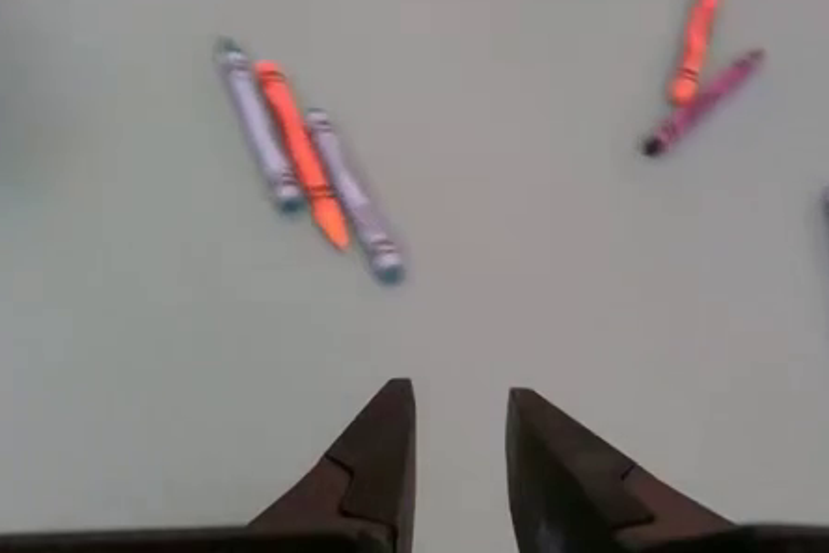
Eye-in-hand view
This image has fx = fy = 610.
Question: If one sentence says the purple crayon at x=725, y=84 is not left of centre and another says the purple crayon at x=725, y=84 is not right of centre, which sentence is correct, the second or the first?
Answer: The first.

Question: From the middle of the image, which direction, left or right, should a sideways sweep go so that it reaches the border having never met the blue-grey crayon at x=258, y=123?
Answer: Right.

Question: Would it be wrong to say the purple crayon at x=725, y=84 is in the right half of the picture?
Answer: No.

